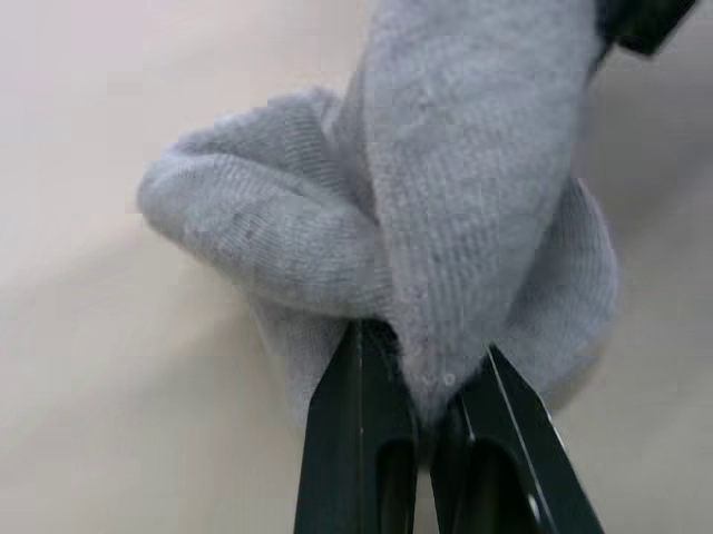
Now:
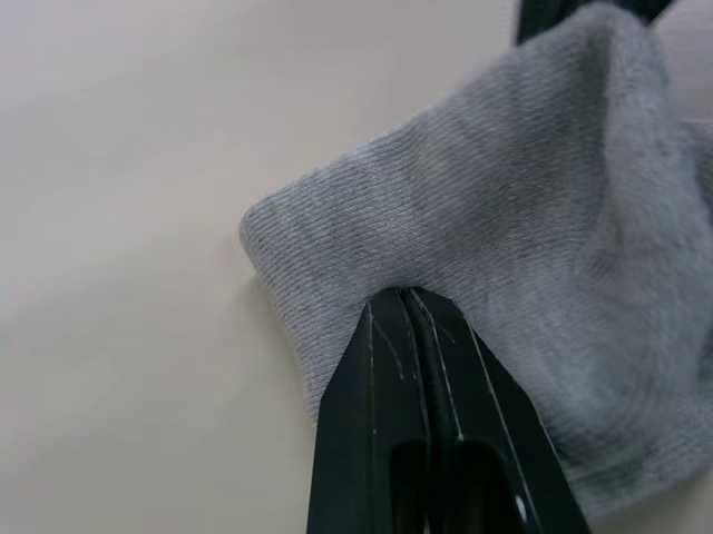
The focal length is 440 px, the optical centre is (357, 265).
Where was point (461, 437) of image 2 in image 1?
on the gripper
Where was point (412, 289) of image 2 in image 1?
moved
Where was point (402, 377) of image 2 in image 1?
on the gripper
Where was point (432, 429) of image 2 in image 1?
on the gripper
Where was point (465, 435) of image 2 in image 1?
on the gripper
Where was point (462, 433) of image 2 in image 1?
on the gripper
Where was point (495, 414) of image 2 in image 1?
on the gripper
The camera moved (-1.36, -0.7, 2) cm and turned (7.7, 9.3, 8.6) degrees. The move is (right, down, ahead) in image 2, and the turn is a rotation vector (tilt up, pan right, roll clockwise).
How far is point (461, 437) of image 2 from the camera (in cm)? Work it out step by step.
In image 1: it moves with the camera, so can't triangulate
Depth by eye ≈ 5.7 cm
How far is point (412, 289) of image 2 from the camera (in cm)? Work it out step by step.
In image 1: it moved, so can't triangulate
Depth by eye ≈ 8.8 cm
